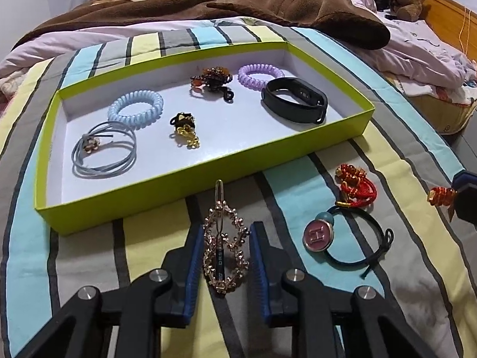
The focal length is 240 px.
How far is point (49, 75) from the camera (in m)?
0.280
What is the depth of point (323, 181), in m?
0.172
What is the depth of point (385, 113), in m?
0.237
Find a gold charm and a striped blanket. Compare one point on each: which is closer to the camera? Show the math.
Gold charm: at (182, 122), depth ≈ 18.5 cm
Striped blanket: at (229, 338), depth ≈ 10.3 cm
Compare the depths: 10.3 < 18.5
Closer to the camera: striped blanket
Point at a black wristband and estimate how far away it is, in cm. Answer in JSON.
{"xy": [311, 111], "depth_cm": 19.9}
